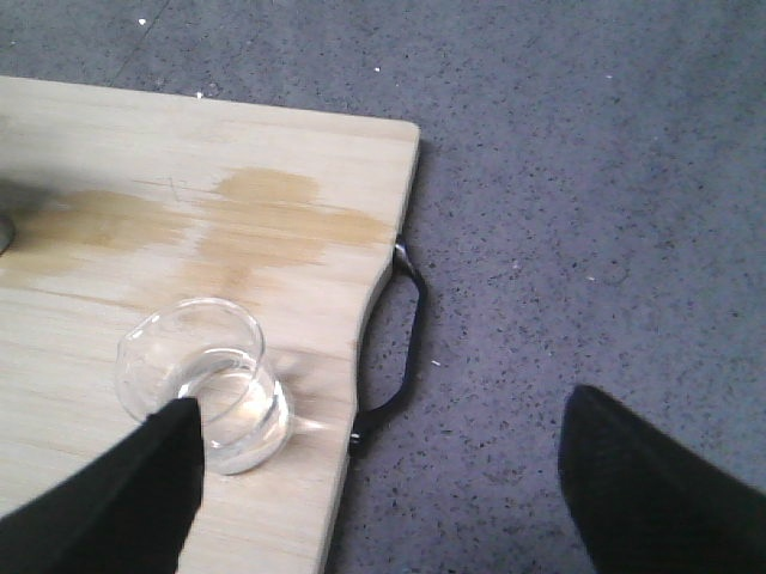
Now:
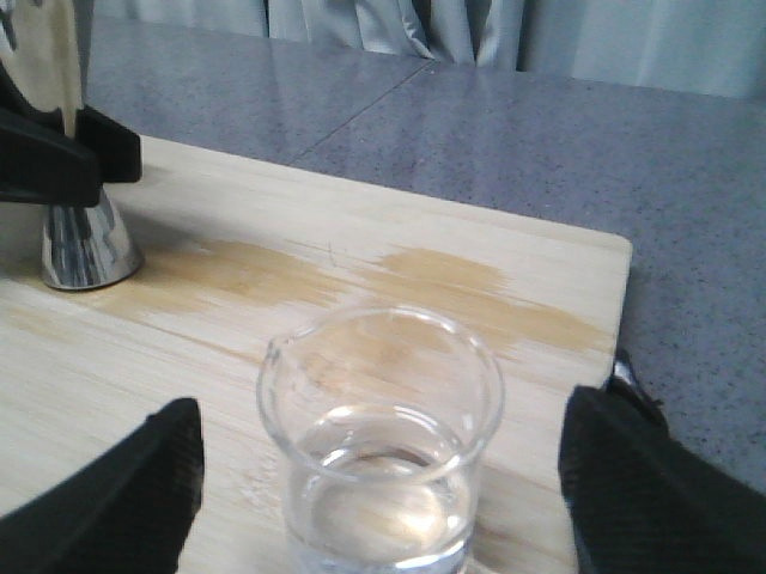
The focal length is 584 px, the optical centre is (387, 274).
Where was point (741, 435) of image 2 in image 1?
[482, 281]
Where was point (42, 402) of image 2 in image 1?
out of view
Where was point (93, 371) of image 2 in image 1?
[9, 340]
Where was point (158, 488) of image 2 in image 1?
on the gripper
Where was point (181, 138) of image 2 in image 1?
[5, 55]
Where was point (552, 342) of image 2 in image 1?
[350, 242]
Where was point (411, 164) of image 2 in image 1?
[238, 49]
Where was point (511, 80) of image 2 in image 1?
out of view
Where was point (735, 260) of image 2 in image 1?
[509, 117]
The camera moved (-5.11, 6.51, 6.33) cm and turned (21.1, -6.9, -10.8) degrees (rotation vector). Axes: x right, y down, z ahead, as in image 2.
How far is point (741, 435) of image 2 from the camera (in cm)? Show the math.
Same point in image 1: (482, 281)
Lens distortion: small
Without the rotation = (482, 281) rotated by (-21.1, 6.9, 10.8) degrees = (542, 538)
Parallax in x = 542 - 741 = -199 px
Pixels from centre = 542 - 387 = 155 px
Depth = (focal length * move right - pixels from centre * move ahead) / parallax = (584 * (-5.11) - 155 * 6.33) / (-199) = (-2984.24 - 981.15) / (-199) = -3965.39 / (-199) = 19.9 cm
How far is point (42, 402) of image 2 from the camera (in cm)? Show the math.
Same point in image 1: out of view, so can't triangulate
Depth by eye ~ 18.6 cm
